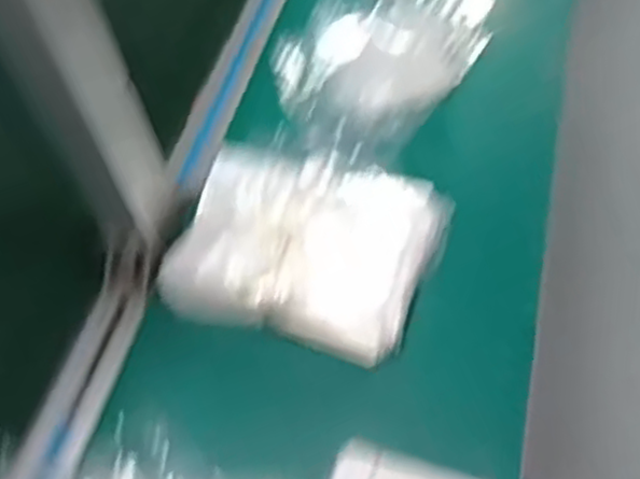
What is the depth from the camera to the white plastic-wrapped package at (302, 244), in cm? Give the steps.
Edge pixels: (164, 255), (407, 320)
True size parallel to the image plane ≈ 19.3 cm
Apparent size = sqrt((407 - 164)^2 + (320 - 255)^2) = 252 px
Focal length ≈ 790 px
Depth = focal length * true size / apparent size = 790 * 19.3 / 252 = 60.5 cm
